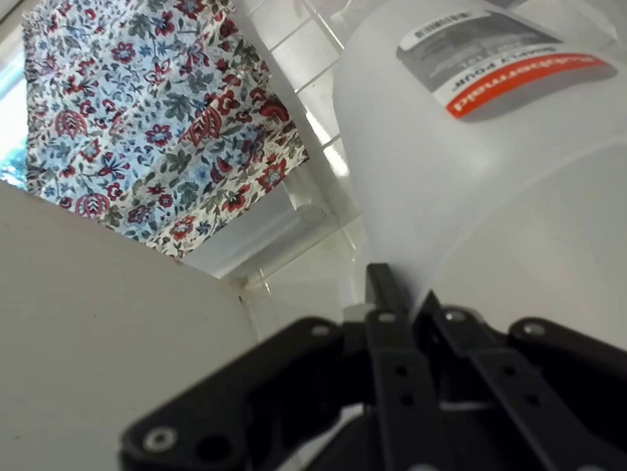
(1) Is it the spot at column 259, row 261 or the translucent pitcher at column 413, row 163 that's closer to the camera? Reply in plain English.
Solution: The translucent pitcher at column 413, row 163 is the nearer one.
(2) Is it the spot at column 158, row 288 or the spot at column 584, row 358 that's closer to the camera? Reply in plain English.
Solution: The spot at column 584, row 358 is the nearer one.
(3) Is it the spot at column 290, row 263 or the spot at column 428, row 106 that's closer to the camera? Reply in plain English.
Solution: The spot at column 428, row 106 is the nearer one.
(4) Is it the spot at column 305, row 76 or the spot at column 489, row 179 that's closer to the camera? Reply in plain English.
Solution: The spot at column 489, row 179 is the nearer one.
